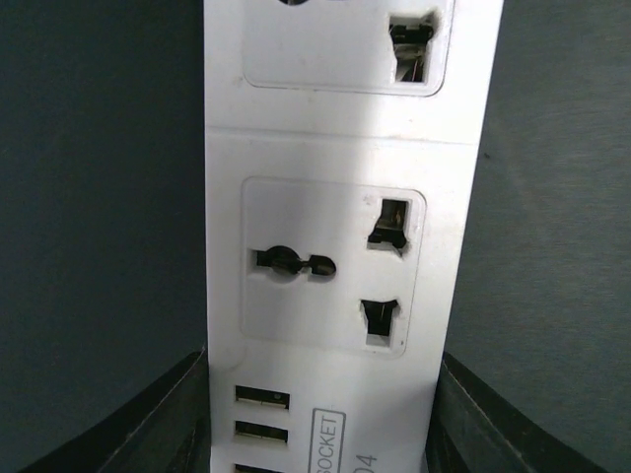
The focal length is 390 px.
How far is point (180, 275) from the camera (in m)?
0.116
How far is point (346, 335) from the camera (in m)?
0.080
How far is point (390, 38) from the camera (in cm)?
6.5
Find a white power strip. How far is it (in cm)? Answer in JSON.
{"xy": [345, 103], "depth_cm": 6.9}
